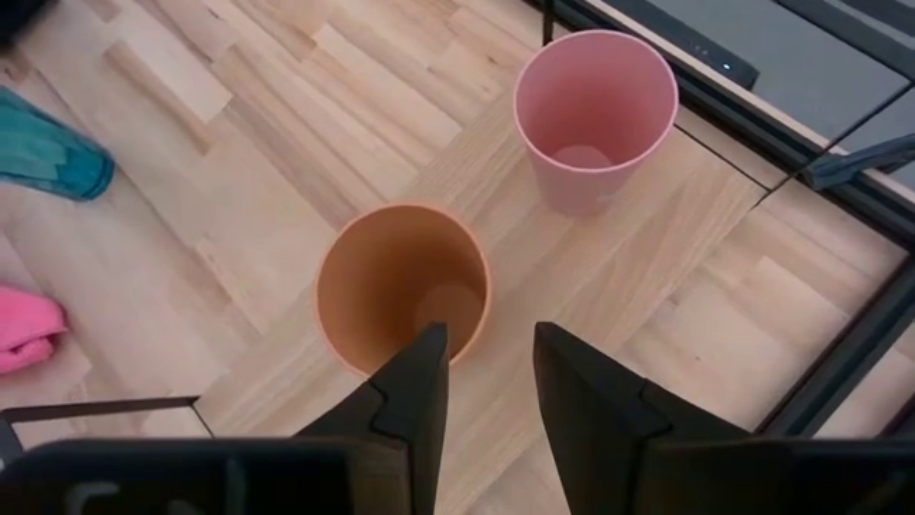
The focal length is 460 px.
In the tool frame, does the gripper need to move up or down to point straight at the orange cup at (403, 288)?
down

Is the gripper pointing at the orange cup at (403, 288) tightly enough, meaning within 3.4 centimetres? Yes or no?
no

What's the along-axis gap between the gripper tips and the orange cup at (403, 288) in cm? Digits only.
18.4

